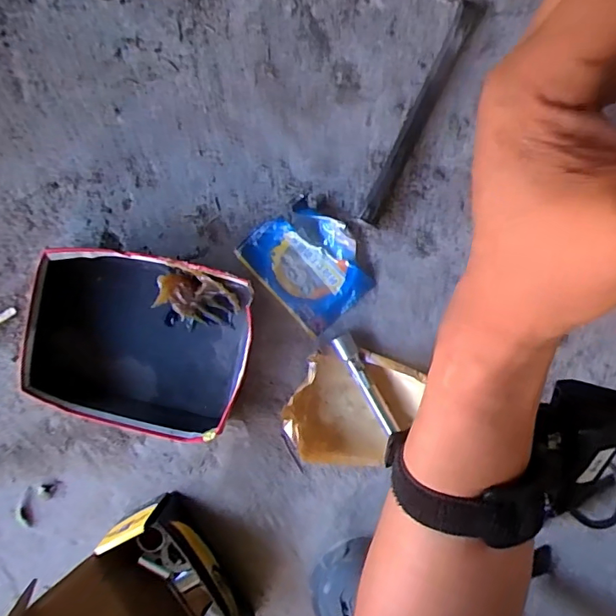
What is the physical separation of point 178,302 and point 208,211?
95 millimetres

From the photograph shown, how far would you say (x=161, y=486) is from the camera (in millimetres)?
551

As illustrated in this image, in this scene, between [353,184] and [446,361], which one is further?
[353,184]

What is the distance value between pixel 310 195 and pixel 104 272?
223 millimetres

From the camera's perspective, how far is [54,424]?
0.551 meters

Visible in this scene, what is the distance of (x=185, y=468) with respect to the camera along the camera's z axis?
0.549 metres

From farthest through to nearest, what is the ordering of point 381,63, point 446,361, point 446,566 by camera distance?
point 381,63 → point 446,566 → point 446,361

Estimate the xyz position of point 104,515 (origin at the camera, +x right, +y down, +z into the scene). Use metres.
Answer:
(-0.226, 0.230, 0.564)

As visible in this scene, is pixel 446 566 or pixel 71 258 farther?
pixel 71 258

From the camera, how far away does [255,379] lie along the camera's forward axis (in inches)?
21.27

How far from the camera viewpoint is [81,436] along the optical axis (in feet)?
1.775

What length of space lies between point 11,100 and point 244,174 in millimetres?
250

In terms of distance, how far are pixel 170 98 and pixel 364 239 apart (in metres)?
0.233

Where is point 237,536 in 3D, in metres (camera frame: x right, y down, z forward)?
(-0.076, 0.245, 0.546)

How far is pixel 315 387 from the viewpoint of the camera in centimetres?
51.1

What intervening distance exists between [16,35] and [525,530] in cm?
61.0

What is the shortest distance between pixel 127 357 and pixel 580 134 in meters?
0.478

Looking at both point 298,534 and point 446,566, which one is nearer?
point 446,566

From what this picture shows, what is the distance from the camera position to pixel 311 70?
484mm

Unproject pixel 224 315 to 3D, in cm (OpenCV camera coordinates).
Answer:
(-8.5, 0.7, 51.6)

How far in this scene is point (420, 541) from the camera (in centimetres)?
24.3

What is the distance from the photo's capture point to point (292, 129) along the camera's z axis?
1.621 feet

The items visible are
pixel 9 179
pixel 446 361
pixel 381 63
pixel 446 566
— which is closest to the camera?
pixel 446 361
